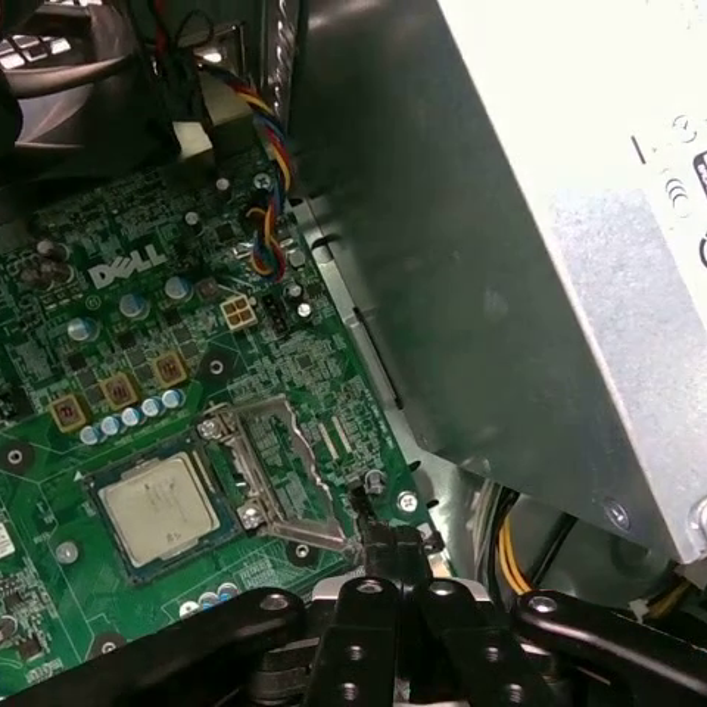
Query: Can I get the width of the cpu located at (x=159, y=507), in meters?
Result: 0.033 meters.
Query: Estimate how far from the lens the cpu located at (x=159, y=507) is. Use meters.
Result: 0.202 meters.
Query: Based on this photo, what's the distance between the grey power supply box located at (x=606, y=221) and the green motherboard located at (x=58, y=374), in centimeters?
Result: 18.8 centimeters.
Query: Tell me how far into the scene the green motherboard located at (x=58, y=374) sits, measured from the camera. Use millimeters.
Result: 204 millimeters.
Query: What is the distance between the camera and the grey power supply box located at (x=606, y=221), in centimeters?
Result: 8.6 centimeters.
